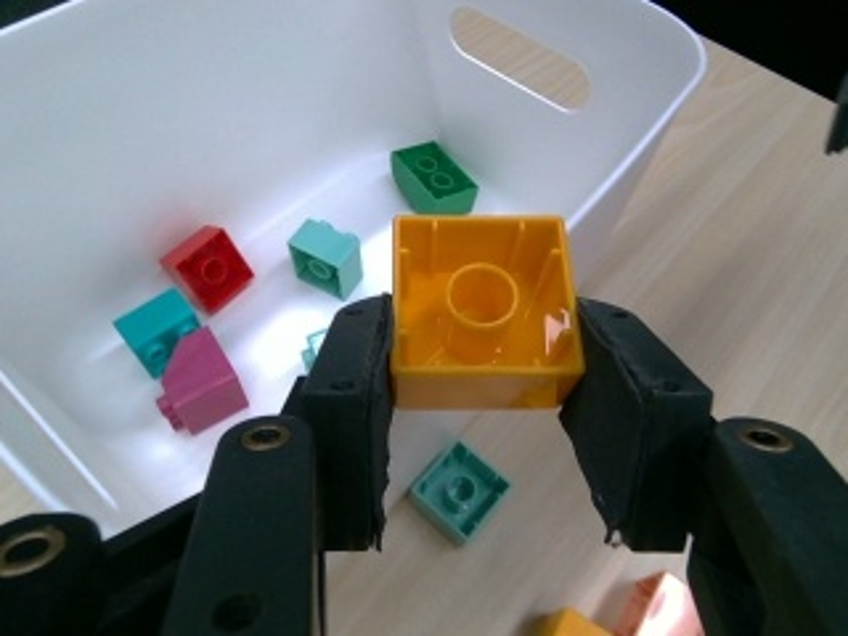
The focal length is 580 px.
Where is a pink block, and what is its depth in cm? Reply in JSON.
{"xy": [200, 385], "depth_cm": 24.2}
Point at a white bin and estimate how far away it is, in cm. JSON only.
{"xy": [35, 398], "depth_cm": 20.5}
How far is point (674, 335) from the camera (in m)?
0.322
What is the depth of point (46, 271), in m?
0.235
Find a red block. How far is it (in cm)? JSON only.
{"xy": [215, 266], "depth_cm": 29.0}
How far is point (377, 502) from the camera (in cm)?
7.8
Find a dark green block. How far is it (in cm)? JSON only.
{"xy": [438, 178], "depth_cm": 33.4}
